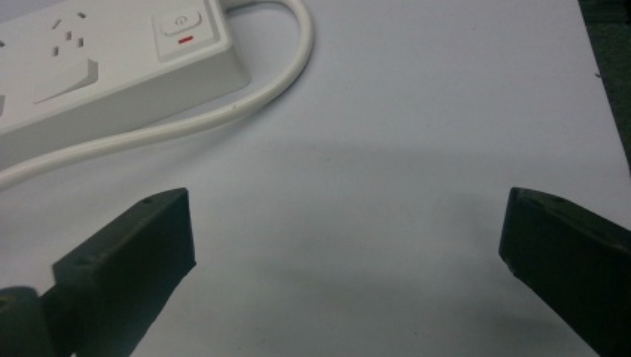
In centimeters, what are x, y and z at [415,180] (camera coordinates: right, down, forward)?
(4.0, 0.1, 12.8)

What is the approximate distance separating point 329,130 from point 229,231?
0.061 metres

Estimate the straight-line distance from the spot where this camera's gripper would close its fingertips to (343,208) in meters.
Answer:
0.015

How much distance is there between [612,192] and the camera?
11.6cm

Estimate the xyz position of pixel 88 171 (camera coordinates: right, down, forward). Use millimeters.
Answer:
(-108, -3, 153)

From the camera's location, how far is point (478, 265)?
4.36 inches

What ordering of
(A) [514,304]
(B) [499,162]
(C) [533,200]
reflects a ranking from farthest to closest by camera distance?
(B) [499,162]
(A) [514,304]
(C) [533,200]

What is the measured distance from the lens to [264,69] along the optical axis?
6.61 inches

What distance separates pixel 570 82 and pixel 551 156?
41 millimetres

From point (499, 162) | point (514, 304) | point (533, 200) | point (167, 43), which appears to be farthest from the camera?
point (167, 43)

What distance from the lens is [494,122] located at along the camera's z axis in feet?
0.443

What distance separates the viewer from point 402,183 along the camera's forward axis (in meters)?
0.128

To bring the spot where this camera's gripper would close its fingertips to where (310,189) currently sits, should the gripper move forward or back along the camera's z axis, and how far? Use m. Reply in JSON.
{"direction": "forward", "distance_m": 0.020}

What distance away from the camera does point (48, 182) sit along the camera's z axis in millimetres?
154

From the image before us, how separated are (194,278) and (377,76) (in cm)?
11.9

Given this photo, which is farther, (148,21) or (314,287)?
(148,21)

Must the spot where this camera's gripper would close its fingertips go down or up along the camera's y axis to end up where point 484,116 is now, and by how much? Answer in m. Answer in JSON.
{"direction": "up", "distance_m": 0.033}

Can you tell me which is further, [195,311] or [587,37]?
[587,37]

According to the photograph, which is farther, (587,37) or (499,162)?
(587,37)

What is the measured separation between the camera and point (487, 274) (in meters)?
0.109

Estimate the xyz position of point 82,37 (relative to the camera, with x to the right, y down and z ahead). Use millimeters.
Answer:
(-117, -71, 162)

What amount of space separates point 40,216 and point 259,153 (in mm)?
104

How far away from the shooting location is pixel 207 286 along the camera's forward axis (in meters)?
0.120

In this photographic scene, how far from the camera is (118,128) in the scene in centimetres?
15.7

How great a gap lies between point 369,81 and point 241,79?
0.062m

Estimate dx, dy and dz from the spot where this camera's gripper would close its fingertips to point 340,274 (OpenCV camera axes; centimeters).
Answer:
(0.0, 2.8, 0.3)

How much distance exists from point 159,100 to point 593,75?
0.195 m
